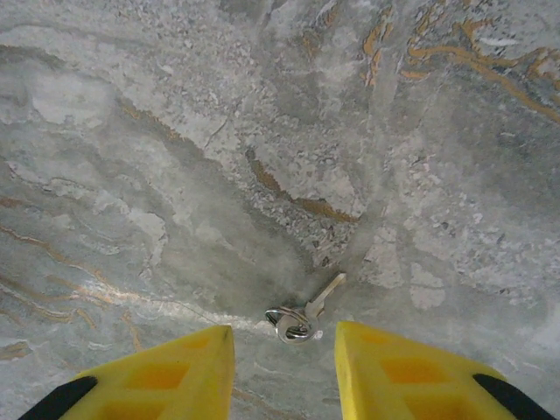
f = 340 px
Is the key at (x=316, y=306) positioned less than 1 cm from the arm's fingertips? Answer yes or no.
No.
